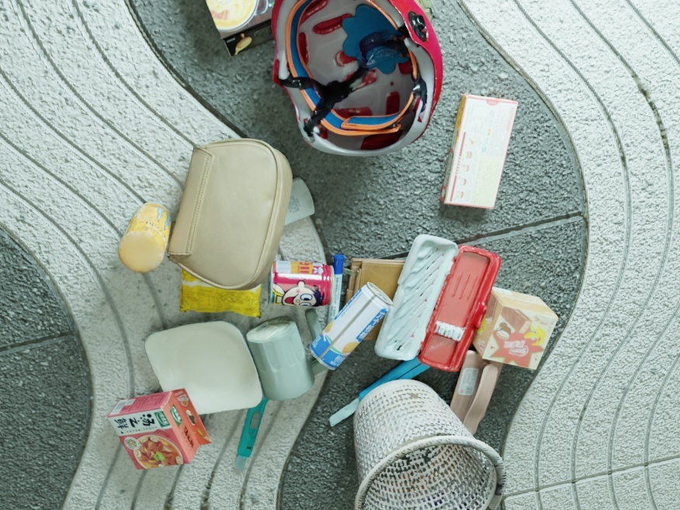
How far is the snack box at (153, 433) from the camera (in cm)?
112.6
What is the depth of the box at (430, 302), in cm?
108.9
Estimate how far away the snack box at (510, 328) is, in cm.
110.7
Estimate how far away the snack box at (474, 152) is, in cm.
102.4
